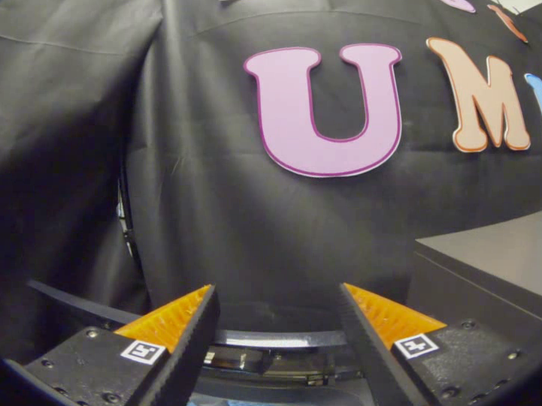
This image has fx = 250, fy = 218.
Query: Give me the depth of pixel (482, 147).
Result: Around 348 mm.
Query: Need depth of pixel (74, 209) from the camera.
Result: Around 309 mm.
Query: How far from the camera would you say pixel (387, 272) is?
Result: Around 420 mm.
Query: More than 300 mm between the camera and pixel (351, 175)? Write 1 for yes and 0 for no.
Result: 1
